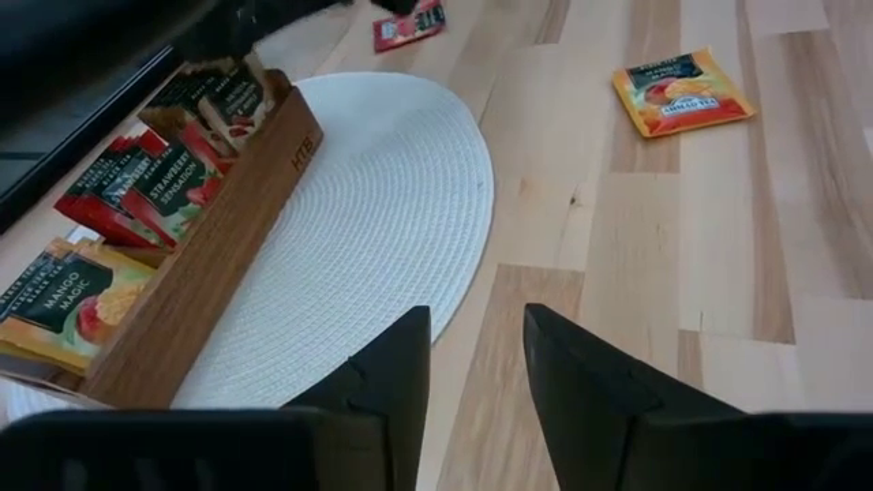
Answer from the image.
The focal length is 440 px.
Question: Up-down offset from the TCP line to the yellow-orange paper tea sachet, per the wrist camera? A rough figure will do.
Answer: 0.05 m up

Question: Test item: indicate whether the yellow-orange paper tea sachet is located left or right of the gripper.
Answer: right

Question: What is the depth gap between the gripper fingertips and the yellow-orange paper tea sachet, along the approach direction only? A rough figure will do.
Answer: 0.21 m

